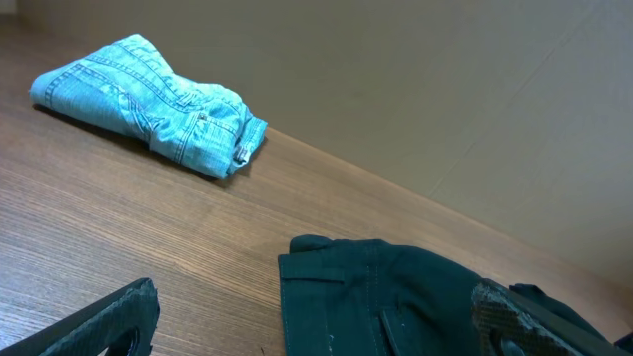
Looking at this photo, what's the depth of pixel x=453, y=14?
0.495 m.

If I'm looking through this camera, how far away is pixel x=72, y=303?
0.224 m.

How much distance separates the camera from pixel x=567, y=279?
0.622 m.

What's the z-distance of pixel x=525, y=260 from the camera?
0.612 m.

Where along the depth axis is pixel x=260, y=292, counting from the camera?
0.299 m.

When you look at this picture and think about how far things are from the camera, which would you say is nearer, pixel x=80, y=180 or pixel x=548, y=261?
Pixel x=80, y=180.

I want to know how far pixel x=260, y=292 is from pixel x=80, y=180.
0.208 m.

